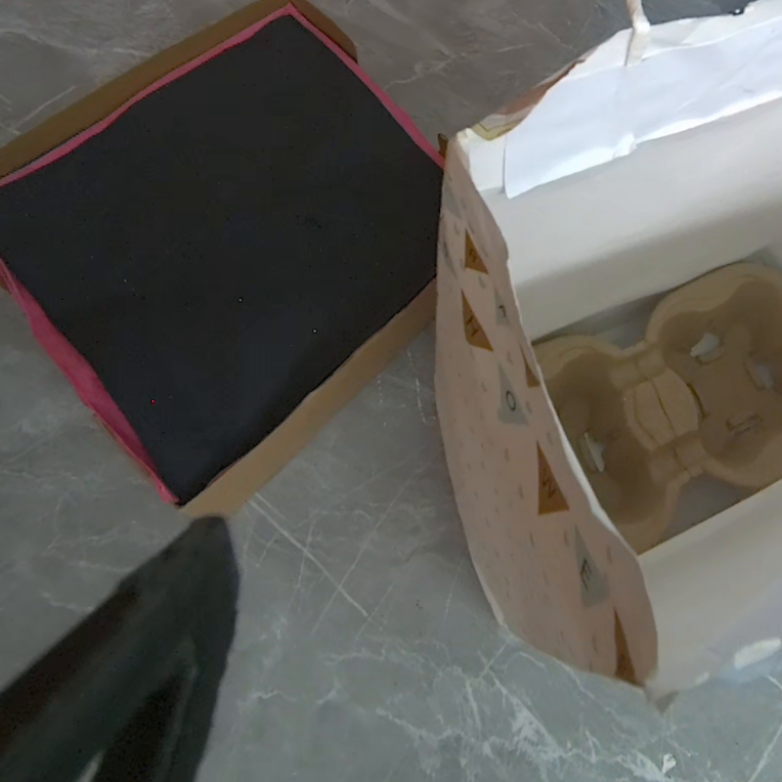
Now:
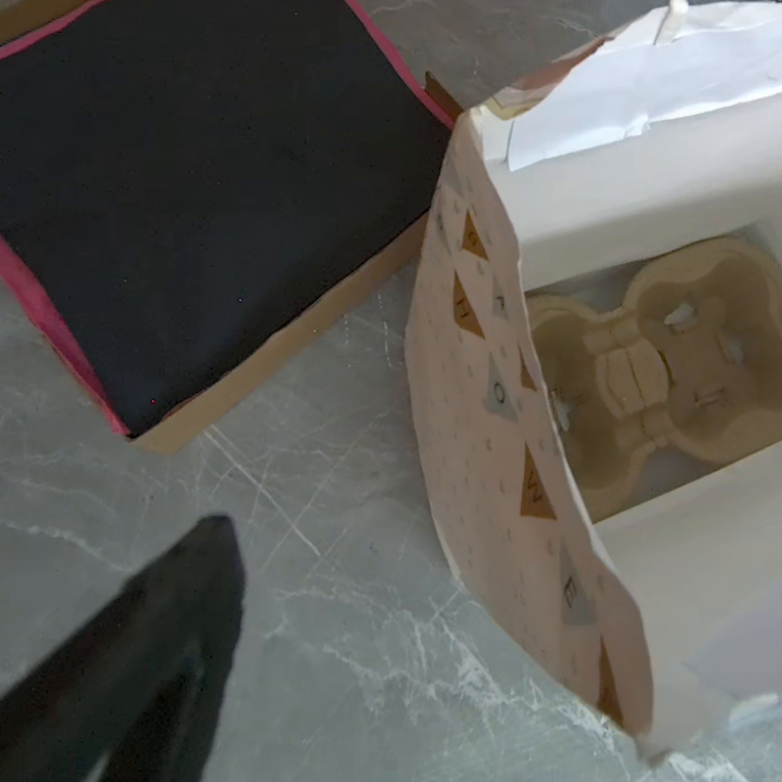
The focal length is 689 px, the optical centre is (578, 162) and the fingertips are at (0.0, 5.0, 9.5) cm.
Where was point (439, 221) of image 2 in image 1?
[445, 249]
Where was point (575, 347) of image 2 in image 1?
[602, 384]
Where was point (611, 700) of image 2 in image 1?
[626, 664]
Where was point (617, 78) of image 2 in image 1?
[595, 99]
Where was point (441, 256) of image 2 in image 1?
[450, 282]
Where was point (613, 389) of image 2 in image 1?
[642, 422]
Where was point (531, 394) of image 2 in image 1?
[536, 392]
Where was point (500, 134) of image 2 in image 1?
[489, 158]
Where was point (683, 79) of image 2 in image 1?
[660, 97]
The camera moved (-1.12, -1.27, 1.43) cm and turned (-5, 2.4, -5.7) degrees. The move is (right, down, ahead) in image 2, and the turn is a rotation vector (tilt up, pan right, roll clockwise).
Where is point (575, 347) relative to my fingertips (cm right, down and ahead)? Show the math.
Match in image 1: (602, 384)
Lens distortion: small, but non-square pixels can throw off triangulation
Depth ≈ 36.1 cm
Right of the camera ≈ -0.2 cm
Down from the camera ≈ 9.1 cm
Offset = (right, down, depth) - fingertips = (-0.2, 9.1, 36.1) - (0.0, 5.0, 9.5) = (-0.2, 4.1, 26.6) cm
If I closed now, would that point be between the fingertips? no
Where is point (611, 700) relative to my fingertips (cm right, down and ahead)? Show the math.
Match in image 1: (626, 664)
Lens distortion: small
Without the rotation = (626, 664) rotated by (5, -2.4, 5.7) degrees = (551, 578)
Parallax in y = 578 - 700 = -122 px
Pixels from centre = 578 - 162 = 416 px
Depth = (focal length * move down - pixels from centre * move ahead) / parallax = (689 * (-1.27) - 416 * 1.43) / (-122) = (-875.03 - 594.88) / (-122) = -1469.91 / (-122) = 12.0 cm
Right of the camera ≈ 0.6 cm
Down from the camera ≈ 8.8 cm
Offset = (right, down, depth) - fingertips = (0.6, 8.8, 12.0) - (0.0, 5.0, 9.5) = (0.6, 3.8, 2.5) cm
If I closed now, would that point be between the fingertips? no
